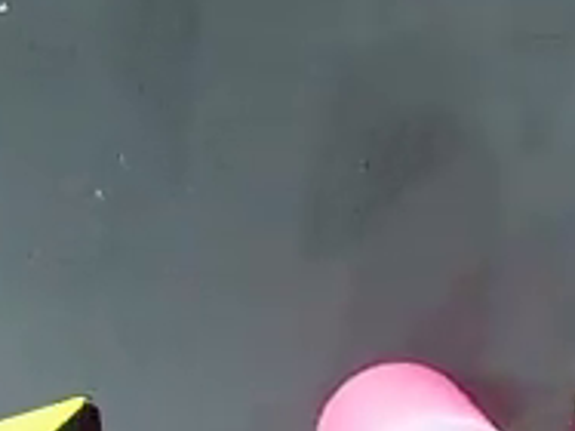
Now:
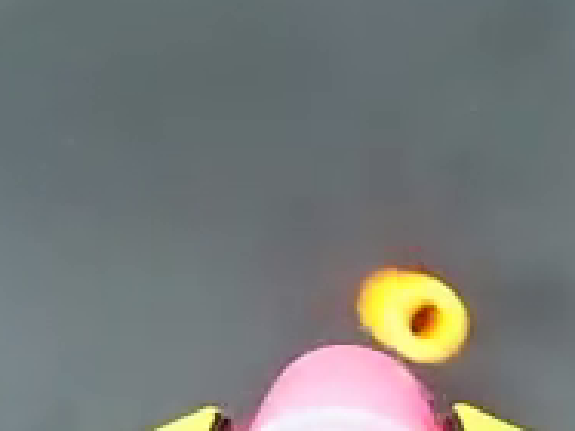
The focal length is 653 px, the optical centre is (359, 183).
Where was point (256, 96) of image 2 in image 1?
[442, 184]
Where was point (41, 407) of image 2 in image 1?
out of view
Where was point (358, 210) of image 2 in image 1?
[551, 405]
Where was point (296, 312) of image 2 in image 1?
out of view
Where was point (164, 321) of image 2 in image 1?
out of view
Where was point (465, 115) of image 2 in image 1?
out of view
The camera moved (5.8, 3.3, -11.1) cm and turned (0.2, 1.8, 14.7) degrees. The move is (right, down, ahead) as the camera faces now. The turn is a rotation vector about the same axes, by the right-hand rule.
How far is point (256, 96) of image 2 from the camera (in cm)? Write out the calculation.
Same point in image 1: (442, 184)
Lens distortion: small
With the camera's turn undone = (442, 184) rotated by (-0.2, -1.8, -14.7) degrees = (419, 168)
Shift in x = 419 − 256 = 163 px
Pixels from centre = 419 − 359 = 60 px
Depth = (focal length × move right − pixels from centre × move ahead) ÷ shift = (653 × 5.8 − 60 × (-11.1)) ÷ 163 = (3787.4 − (-666)) ÷ 163 = 4453.4 ÷ 163 = 27.3 cm
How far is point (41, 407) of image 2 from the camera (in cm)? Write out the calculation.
Same point in image 1: out of view, so can't triangulate
Estimated depth ≈ 24.4 cm
